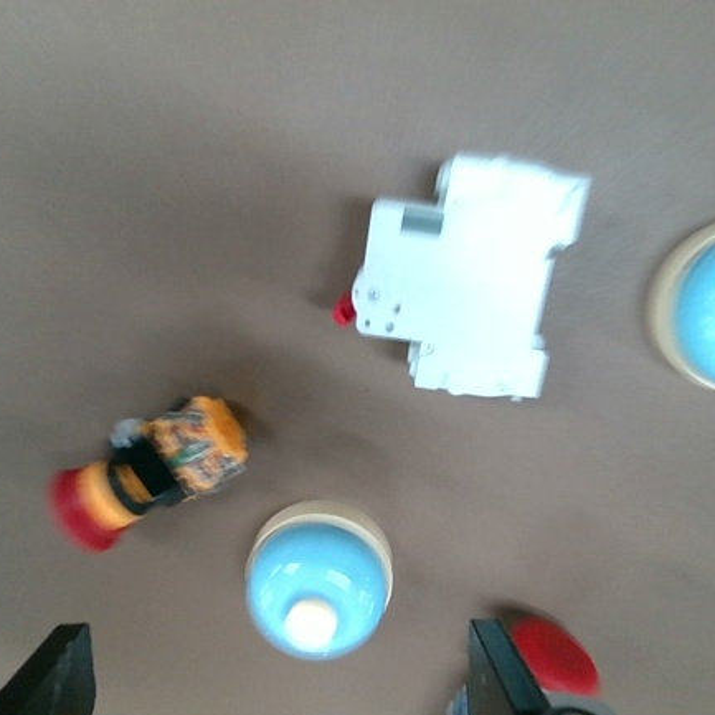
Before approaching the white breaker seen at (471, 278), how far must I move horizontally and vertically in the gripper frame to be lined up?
The gripper should go 6.0 cm right and 9.3 cm up.
